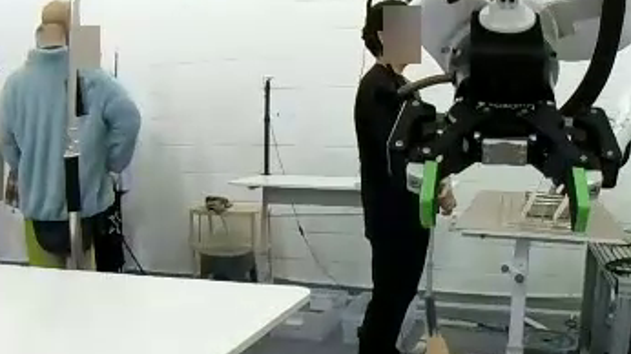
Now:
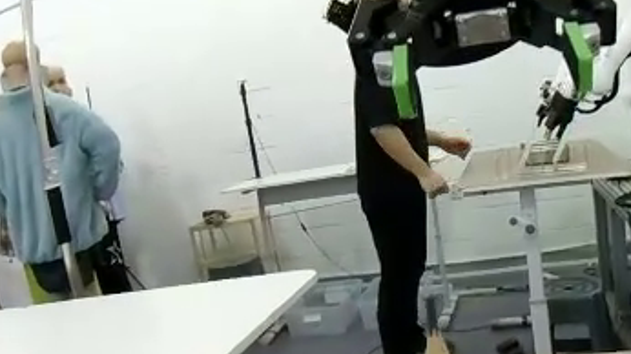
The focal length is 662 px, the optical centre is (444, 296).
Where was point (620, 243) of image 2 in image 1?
[604, 303]
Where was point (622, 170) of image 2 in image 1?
[618, 237]
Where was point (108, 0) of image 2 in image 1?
out of view
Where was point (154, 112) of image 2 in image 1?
[176, 89]
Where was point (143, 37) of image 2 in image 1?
[179, 14]
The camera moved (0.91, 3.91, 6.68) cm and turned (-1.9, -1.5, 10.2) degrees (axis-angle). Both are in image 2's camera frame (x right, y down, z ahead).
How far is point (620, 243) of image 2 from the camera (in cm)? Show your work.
Match in image 1: (604, 303)
Lens distortion: small
Without the rotation = (604, 303) rotated by (1.9, 1.5, -10.2) degrees = (619, 251)
Shift in y = 251 - 243 = 8 px, too small to triangulate
Depth by eye ≈ 265.5 cm
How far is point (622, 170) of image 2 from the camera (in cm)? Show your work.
Match in image 1: (618, 237)
Lens distortion: too large to triangulate
Depth by eye ≈ 226.0 cm
